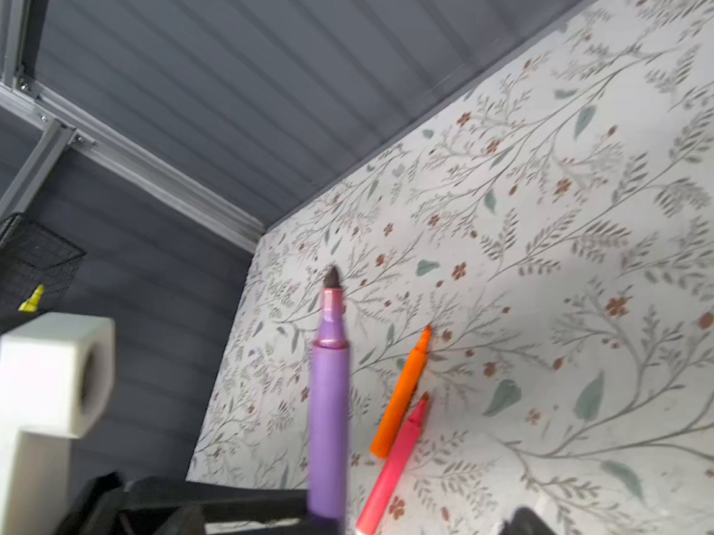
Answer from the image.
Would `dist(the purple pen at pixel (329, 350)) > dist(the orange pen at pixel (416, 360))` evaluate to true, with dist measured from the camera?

no

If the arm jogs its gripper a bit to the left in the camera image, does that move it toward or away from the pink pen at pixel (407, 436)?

away from

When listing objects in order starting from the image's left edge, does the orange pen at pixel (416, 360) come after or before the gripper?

after

